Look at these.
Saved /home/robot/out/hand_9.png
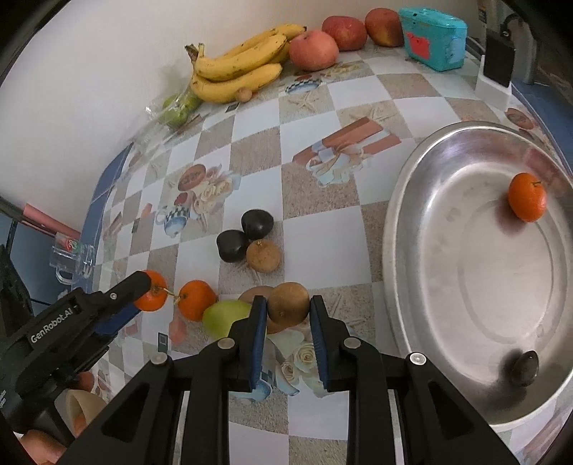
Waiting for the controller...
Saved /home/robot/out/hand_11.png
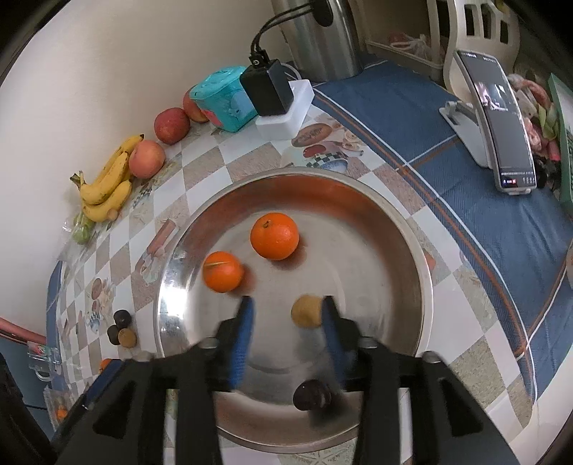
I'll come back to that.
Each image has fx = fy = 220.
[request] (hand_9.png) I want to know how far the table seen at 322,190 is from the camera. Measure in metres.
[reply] 0.181 m
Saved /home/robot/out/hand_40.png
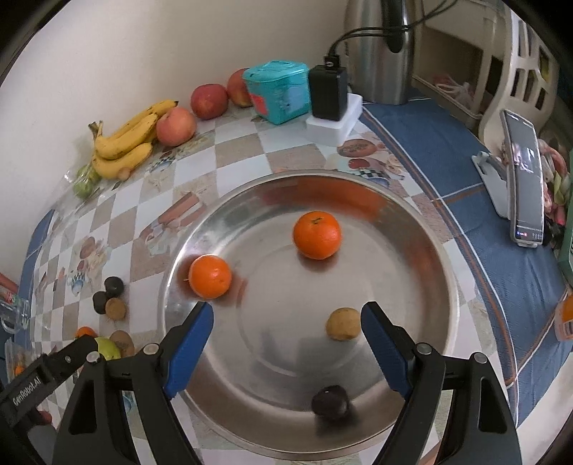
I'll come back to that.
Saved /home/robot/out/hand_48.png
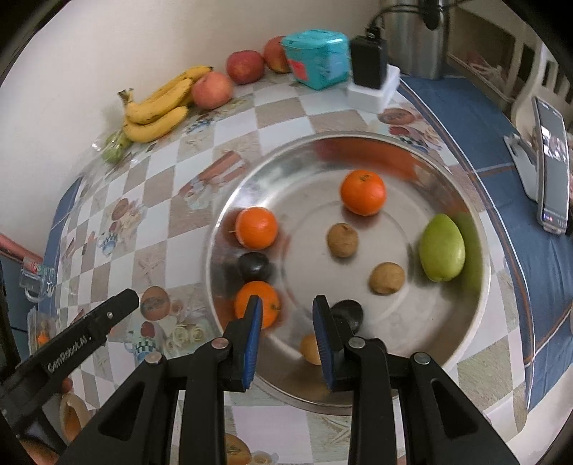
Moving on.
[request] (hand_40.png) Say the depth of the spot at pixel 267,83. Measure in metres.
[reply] 0.230 m
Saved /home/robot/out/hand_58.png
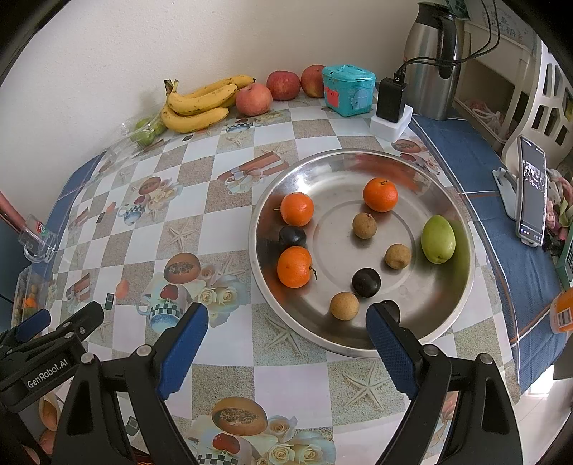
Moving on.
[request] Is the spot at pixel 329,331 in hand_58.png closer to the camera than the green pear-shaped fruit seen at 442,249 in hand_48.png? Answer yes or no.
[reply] no
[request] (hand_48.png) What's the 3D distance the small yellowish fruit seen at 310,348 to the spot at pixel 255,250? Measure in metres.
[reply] 0.099 m
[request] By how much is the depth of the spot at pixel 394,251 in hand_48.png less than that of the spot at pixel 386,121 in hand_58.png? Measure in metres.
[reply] 0.111 m
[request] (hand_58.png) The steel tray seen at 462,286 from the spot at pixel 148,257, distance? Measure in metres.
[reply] 0.365 m
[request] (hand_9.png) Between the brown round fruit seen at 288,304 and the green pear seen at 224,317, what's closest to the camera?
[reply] the brown round fruit
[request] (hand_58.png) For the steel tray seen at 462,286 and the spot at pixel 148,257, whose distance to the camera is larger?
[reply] the spot at pixel 148,257
